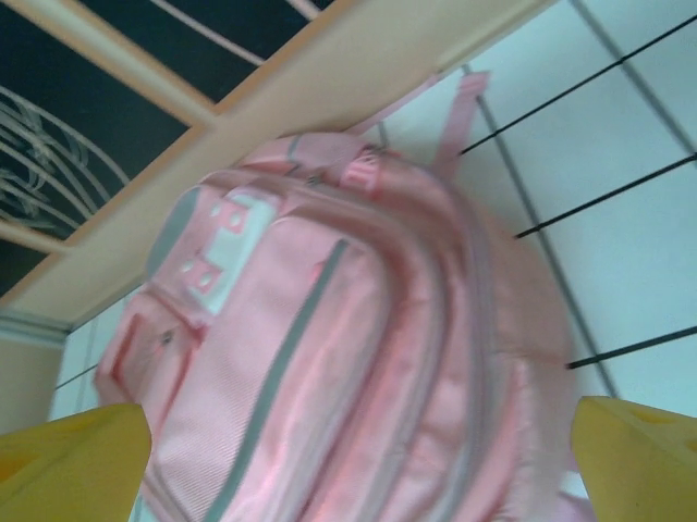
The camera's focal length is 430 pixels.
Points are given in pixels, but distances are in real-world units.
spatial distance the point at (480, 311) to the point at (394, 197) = 126 millimetres
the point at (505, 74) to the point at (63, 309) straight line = 808 millimetres
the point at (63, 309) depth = 776 millimetres
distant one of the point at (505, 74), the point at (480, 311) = the point at (505, 74)
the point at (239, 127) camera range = 484 millimetres
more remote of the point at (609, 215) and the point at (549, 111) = the point at (549, 111)
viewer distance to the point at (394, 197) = 334 millimetres
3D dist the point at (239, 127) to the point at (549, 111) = 319 millimetres
